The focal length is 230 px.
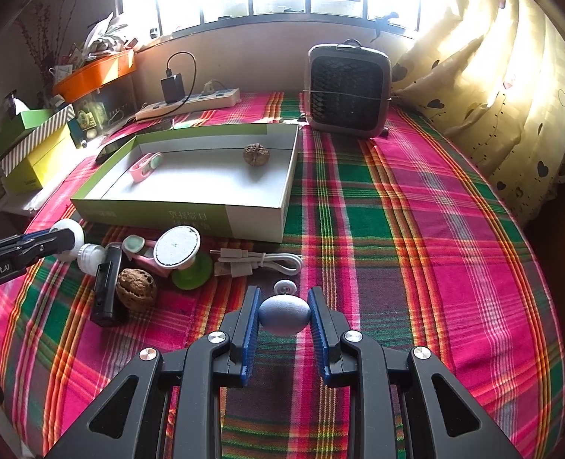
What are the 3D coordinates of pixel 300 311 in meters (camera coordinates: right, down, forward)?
(0.008, 0.038, 0.102)

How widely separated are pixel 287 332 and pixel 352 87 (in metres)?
0.284

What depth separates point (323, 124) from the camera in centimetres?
29.3

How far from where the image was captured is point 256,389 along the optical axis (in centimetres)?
10.4

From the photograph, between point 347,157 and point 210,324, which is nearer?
point 210,324

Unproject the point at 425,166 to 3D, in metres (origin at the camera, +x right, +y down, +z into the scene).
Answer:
(0.189, -0.084, 0.254)

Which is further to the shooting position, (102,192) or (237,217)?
(102,192)

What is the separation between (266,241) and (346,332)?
106mm

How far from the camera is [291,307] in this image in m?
0.102

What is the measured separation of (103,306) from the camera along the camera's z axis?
0.374 feet

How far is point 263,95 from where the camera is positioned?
0.479m

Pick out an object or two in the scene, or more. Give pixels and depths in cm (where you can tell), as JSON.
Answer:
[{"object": "black block", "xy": [107, 287], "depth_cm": 12.3}, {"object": "white cable", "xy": [261, 263]}, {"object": "matte blue-grey egg", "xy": [283, 315], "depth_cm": 10.1}, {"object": "dark-grilled heater", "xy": [349, 91], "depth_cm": 24.9}, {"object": "white cap", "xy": [91, 257], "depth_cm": 13.9}, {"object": "small white disc", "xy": [285, 287], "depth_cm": 12.4}]

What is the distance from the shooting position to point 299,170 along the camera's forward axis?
23.9 cm

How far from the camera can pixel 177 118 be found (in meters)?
0.408

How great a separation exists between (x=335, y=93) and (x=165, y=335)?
31.2cm

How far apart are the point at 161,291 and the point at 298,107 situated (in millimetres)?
400

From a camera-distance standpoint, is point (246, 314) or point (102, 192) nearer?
point (246, 314)

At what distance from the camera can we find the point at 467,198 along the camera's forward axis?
213 mm
